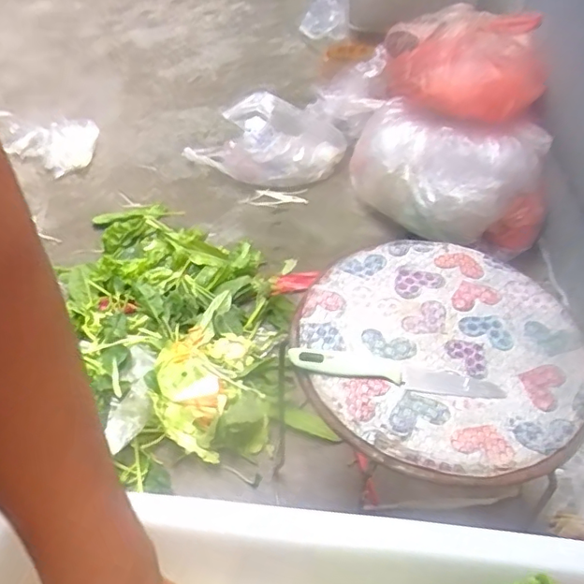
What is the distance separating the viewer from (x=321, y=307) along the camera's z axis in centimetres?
64.6

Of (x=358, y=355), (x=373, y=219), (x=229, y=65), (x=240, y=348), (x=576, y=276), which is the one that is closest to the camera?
(x=358, y=355)

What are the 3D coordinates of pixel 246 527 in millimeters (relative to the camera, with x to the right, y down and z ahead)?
(-28, 143, 345)

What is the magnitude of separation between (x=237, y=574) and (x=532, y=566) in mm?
181

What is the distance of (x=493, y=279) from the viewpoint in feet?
2.286

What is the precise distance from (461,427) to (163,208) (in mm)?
919

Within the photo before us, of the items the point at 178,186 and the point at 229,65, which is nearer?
the point at 178,186

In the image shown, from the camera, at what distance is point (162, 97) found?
173.7 centimetres

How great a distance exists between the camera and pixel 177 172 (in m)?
1.472

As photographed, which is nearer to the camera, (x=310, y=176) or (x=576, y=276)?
(x=576, y=276)

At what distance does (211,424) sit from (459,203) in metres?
0.681

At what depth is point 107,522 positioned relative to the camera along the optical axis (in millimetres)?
256

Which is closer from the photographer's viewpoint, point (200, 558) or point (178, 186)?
point (200, 558)

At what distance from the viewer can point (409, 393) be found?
565 mm

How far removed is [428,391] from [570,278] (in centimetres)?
78.8

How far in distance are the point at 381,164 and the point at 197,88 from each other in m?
0.764

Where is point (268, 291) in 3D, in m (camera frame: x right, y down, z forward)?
(-0.048, -0.001, 1.137)

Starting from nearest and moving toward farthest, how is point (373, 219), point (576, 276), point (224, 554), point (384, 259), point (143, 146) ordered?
1. point (224, 554)
2. point (384, 259)
3. point (576, 276)
4. point (373, 219)
5. point (143, 146)

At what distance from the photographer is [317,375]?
57.4 cm

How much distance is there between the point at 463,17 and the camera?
1.453 meters

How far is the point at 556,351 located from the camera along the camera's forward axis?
613 mm

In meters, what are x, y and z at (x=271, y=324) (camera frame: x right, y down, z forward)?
(-0.038, 0.061, 1.075)

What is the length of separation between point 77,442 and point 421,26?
4.920ft
